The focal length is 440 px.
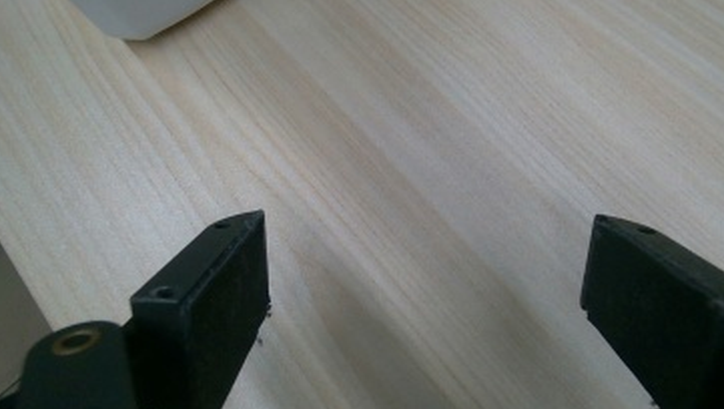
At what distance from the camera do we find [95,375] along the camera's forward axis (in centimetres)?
5.5

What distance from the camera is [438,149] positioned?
13.5 centimetres

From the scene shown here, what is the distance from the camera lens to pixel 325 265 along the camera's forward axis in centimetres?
12.7

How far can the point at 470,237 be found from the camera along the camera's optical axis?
12.6 cm

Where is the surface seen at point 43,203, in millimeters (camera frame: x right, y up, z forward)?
(-100, 0, 140)

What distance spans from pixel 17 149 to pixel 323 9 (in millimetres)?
112

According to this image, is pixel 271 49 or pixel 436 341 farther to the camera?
pixel 271 49

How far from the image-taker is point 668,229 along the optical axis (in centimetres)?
12.2

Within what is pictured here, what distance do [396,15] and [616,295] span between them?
11.4cm

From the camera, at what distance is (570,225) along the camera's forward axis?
4.92 inches

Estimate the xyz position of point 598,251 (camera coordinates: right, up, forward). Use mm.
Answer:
(50, -10, 89)

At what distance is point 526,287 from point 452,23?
0.091m

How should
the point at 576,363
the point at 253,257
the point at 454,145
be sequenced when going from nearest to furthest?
the point at 253,257
the point at 576,363
the point at 454,145

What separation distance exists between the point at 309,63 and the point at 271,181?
43mm

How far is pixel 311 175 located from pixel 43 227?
0.085 meters

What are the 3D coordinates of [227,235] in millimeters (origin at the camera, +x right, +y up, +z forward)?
(-25, -6, 83)

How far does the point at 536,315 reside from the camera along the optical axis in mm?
119

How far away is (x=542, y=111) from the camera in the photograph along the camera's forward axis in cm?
13.6

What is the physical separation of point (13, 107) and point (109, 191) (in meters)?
0.050

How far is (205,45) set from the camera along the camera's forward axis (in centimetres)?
15.2

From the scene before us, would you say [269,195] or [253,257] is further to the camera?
[269,195]

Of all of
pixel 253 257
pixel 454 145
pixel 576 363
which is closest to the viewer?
pixel 253 257

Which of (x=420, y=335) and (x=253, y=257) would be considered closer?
(x=253, y=257)
